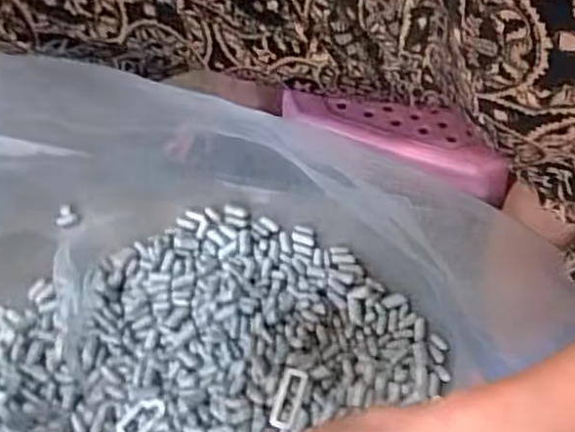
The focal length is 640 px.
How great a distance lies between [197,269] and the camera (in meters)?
0.517

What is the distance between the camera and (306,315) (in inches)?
18.62

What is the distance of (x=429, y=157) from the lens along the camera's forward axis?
536 mm

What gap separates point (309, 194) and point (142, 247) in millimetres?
137

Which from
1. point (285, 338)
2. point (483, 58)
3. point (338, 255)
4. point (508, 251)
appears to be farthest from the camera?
point (338, 255)

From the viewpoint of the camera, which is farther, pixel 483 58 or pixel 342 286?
pixel 342 286

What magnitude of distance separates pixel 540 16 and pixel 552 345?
0.287 metres

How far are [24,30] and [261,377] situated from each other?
0.251m

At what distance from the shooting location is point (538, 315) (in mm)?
391

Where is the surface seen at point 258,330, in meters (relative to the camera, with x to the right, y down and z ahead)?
(-0.019, 0.083, 0.465)

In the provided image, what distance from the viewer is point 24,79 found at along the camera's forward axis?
1.765 feet

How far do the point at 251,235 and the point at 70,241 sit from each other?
0.145 metres

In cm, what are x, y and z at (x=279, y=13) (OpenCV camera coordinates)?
(-0.2, -12.8, 44.2)

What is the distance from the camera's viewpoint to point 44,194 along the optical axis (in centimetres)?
58.6

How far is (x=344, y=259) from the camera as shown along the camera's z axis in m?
0.506

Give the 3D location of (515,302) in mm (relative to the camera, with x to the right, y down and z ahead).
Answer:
(150, 56, 403)

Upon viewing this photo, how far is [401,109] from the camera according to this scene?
563 mm

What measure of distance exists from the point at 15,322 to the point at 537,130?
17.71 inches

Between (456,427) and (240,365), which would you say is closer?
(456,427)

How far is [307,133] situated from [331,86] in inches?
2.65

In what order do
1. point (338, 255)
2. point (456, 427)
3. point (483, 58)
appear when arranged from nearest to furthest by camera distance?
point (483, 58), point (456, 427), point (338, 255)

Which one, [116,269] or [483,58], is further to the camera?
[116,269]

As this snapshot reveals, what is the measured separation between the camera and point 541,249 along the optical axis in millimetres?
398
